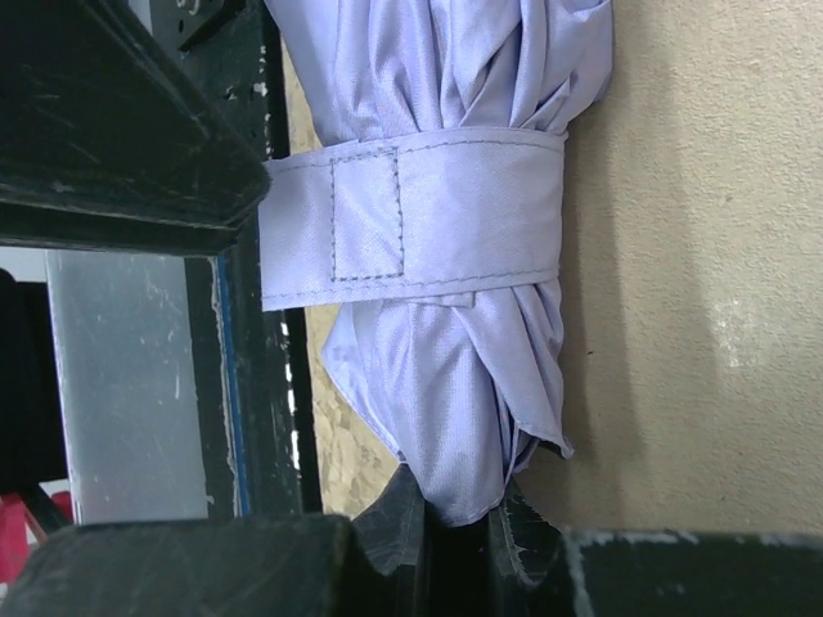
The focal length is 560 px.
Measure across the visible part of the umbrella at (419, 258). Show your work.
Real span: about 6.2 cm
Opposite edges: (262, 254), (557, 263)
Span in pixels = sqrt((557 - 262)^2 + (263 - 254)^2) = 295 px
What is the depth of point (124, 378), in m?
0.449
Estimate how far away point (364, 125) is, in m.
0.111
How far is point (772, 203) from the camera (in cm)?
11.3
